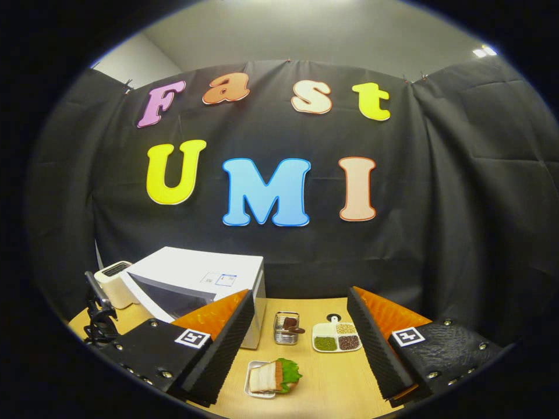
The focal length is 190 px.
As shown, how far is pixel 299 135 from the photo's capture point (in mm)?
702

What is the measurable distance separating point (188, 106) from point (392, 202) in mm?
1067

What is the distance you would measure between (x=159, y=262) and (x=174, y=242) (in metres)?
0.231

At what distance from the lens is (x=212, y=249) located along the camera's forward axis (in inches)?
28.26

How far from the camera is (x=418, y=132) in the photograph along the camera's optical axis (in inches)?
25.42

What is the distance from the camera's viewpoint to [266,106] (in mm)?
688

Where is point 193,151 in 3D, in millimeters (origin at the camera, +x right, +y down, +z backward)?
(-363, -274, -686)

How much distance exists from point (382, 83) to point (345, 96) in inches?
11.86

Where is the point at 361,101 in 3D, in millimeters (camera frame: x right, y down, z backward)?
(375, -595, -689)

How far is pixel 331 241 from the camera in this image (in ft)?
2.372

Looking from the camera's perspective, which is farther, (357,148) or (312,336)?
(357,148)

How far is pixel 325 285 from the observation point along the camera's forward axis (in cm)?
70.5

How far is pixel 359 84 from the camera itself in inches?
26.88

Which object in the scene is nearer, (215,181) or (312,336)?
(312,336)

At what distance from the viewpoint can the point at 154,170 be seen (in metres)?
0.684

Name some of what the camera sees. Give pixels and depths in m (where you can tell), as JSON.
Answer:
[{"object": "sandwich", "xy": [274, 376]}, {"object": "microwave oven", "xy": [200, 279], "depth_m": 0.431}]

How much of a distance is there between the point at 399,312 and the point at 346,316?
601mm
